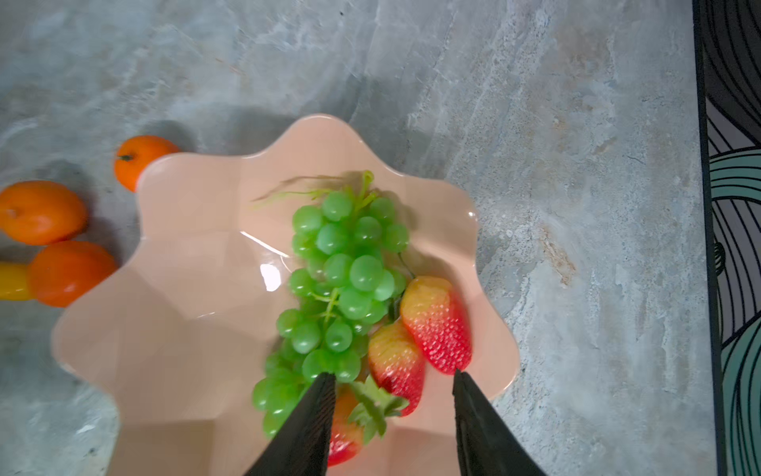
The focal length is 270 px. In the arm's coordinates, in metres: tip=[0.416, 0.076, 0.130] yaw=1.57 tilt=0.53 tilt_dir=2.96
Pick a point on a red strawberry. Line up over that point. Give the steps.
Red strawberry: at (434, 314)
Spot straight below the gripper: (374, 322)
Error right in the picture ≈ 0.036 m
Error up in the picture ≈ 0.009 m
Picture right, in the arm's axes = (cos(yaw), sin(yaw)) = (cos(1.57), sin(1.57)) = (0.001, 1.000)
Picture up, in the arm's axes = (-sin(yaw), cos(yaw)) = (-1.000, 0.001)
Move = error right · picture right + error up · picture up = 0.036 · (0.001, 1.000) + 0.009 · (-1.000, 0.001) = (-0.009, 0.036) m
Goal = tip + move = (0.416, 0.076) + (-0.009, 0.036) = (0.407, 0.112) m
Length of the move = √((-0.009)² + 0.036²) = 0.037 m
Lined up before the move (within 0.02 m)? 0.037 ≥ 0.02, so no
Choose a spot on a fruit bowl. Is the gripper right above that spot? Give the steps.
Fruit bowl: at (170, 336)
Spot straight below the gripper: (374, 322)
Error right in the picture ≈ -0.136 m
Error up in the picture ≈ -0.009 m
Picture right, in the arm's axes = (cos(yaw), sin(yaw)) = (cos(1.57), sin(1.57)) = (0.001, 1.000)
Picture up, in the arm's axes = (-sin(yaw), cos(yaw)) = (-1.000, 0.001)
Move = error right · picture right + error up · picture up = -0.136 · (0.001, 1.000) + (-0.009) · (-1.000, 0.001) = (0.009, -0.136) m
Goal = tip + move = (0.416, 0.076) + (0.009, -0.136) = (0.425, -0.060) m
Length of the move = √(0.009² + (-0.136)²) = 0.136 m
Lined up (within 0.02 m)? 0.136 ≥ 0.02, so no
